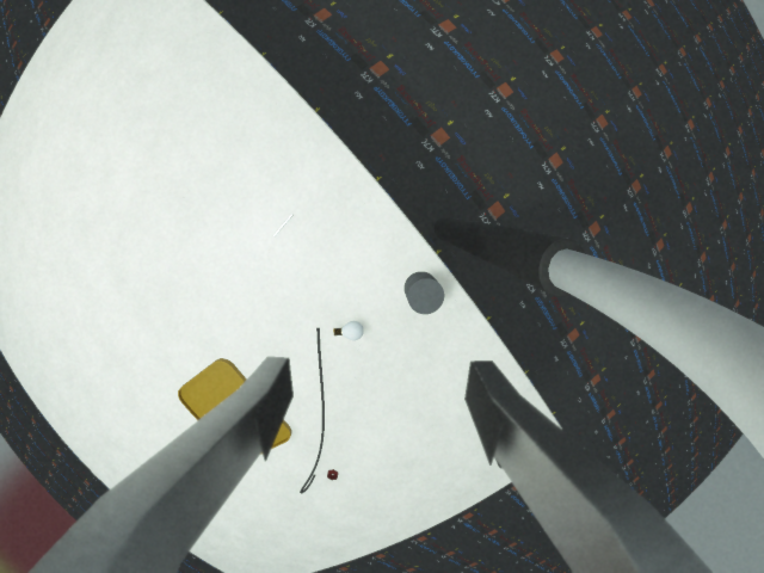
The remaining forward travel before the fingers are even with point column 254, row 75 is 32.3 cm.
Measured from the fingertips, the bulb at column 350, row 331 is 31.8 cm away.
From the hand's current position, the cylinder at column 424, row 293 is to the right.
